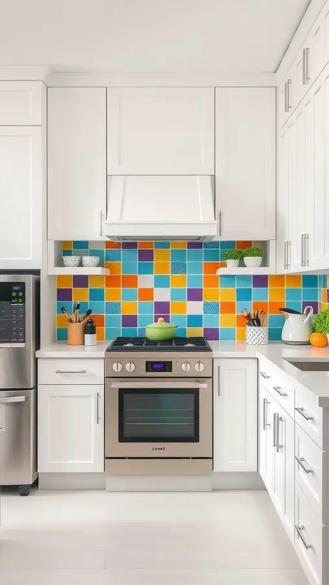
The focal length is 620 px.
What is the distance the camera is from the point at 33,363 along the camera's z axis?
3.82 metres

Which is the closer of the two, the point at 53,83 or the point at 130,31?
the point at 130,31

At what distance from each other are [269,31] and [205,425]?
7.59 feet

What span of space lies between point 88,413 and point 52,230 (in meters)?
1.22

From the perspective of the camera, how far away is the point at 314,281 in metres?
4.42

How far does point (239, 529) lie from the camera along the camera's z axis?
3.24 meters

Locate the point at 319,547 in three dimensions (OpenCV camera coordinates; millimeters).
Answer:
(536, 886, 2136)

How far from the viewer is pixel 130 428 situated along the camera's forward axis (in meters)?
3.82

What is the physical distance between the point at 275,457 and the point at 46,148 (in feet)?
7.94

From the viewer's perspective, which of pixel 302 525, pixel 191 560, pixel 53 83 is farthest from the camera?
pixel 53 83

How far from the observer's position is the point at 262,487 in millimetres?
3910

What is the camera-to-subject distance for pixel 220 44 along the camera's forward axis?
11.9 feet

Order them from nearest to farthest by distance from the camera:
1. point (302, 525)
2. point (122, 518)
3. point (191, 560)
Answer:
point (302, 525), point (191, 560), point (122, 518)

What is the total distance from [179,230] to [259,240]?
2.15 feet

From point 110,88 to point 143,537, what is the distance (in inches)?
109

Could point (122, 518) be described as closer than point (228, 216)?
Yes

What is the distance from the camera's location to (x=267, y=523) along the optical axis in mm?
3313

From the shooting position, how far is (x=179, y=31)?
344cm

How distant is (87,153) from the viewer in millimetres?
4109

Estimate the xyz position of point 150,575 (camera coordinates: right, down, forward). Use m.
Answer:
(-0.06, 1.25, 2.73)

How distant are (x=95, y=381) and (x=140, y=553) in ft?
3.85

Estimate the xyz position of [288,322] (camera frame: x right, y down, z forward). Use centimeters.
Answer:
(80, 19, 399)
